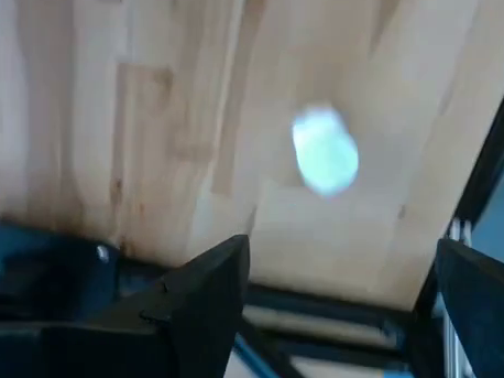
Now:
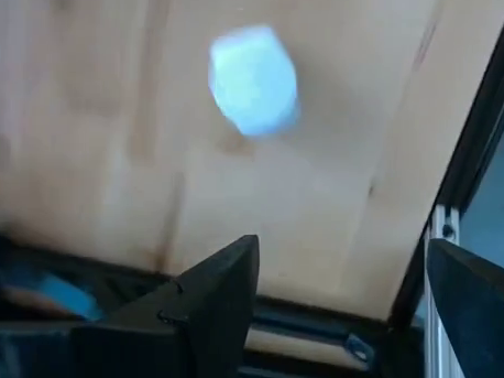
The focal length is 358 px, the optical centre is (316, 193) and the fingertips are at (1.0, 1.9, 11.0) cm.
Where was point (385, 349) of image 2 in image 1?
[413, 334]
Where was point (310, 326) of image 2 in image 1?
[351, 316]
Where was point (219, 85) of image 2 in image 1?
[303, 157]
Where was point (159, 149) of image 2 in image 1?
[237, 185]
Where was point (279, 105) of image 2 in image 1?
[346, 172]
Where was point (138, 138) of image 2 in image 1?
[221, 178]
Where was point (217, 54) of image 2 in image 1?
[296, 130]
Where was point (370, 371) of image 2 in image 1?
[400, 350]
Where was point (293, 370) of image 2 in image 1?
[336, 350]
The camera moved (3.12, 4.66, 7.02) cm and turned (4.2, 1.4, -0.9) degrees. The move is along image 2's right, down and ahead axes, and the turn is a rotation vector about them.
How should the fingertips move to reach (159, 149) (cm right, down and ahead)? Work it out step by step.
Match in image 1: (237, 185)
Lens distortion: small
With the camera's turn undone = (237, 185) rotated by (-4.2, -1.4, 0.9) degrees = (228, 210)
Parallax in x = 228 − 159 = 69 px
Pixels from centre = 228 − 316 = -88 px
Depth = (focal length × move right − pixels from centre × move ahead) / parallax = (358 × 3.12 − (-88) × 7.02) / 69 = (1116.96 − (-617.76)) / 69 = 1734.72 / 69 = 25.1 cm
Right of the camera = (x − centre x) × depth / focal length = (159 − 316) × 25.1 / 358 = -11.0 cm
Down from the camera = (y − centre y) × depth / focal length = (149 − 193) × 25.1 / 358 = -3.1 cm
Offset = (right, down, depth) − fingertips = (-11.0, -3.1, 25.1) − (1.0, 1.9, 11.0) = (-12.0, -5.0, 14.1) cm
Between the fingers? no
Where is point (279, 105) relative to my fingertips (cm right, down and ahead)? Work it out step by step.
Match in image 1: (346, 172)
Lens distortion: small
With the camera's turn undone = (346, 172) rotated by (-4.2, -1.4, 0.9) degrees = (337, 199)
Parallax in y = 199 − 105 = 94 px
Pixels from centre = 199 − 193 = 6 px
Depth = (focal length × move down − pixels from centre × move ahead) / parallax = (358 × 4.66 − 6 × 7.02) / 94 = (1668.28 − 42.12) / 94 = 1626.16 / 94 = 17.3 cm
Right of the camera = (x − centre x) × depth / focal length = (279 − 316) × 17.3 / 358 = -1.8 cm
Down from the camera = (y − centre y) × depth / focal length = (105 − 193) × 17.3 / 358 = -4.3 cm
Offset = (right, down, depth) − fingertips = (-1.8, -4.3, 17.3) − (1.0, 1.9, 11.0) = (-2.8, -6.2, 6.3) cm
Between the fingers? no
